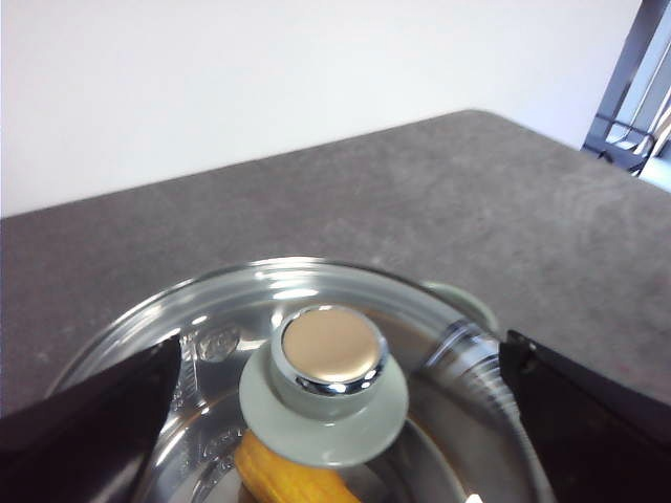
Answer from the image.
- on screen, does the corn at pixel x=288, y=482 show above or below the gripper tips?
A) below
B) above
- A
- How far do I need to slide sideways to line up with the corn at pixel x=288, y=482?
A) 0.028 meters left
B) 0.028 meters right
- A
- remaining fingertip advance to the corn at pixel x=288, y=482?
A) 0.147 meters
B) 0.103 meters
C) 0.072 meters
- C
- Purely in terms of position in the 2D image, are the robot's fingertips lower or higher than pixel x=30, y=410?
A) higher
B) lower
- A
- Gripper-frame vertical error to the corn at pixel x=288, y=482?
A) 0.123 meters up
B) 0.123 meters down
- B
